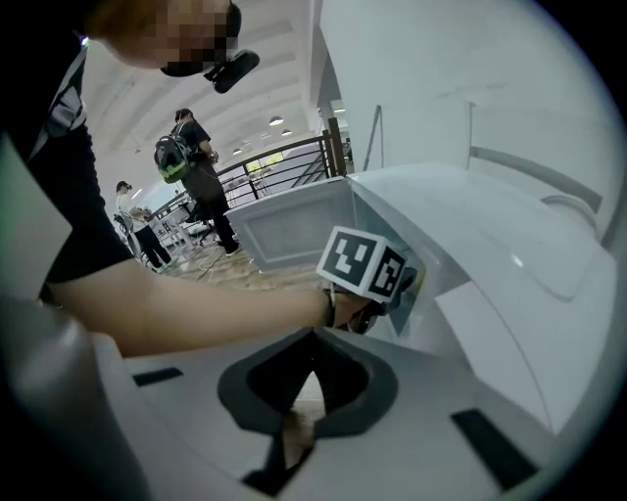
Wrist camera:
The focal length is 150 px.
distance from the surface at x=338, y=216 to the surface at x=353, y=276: 25.0 cm.
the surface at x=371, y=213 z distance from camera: 35.8 cm.
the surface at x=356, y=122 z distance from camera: 89.6 cm.
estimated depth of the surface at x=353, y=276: 14.6 cm.
